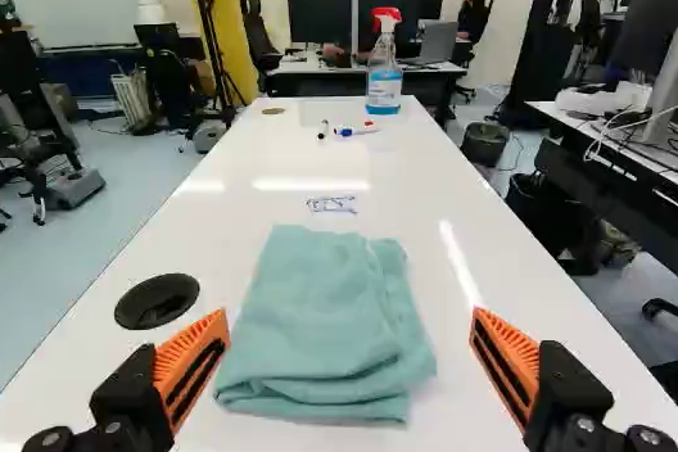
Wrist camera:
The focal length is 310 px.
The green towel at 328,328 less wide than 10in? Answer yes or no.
Yes.

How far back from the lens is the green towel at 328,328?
27.8cm.

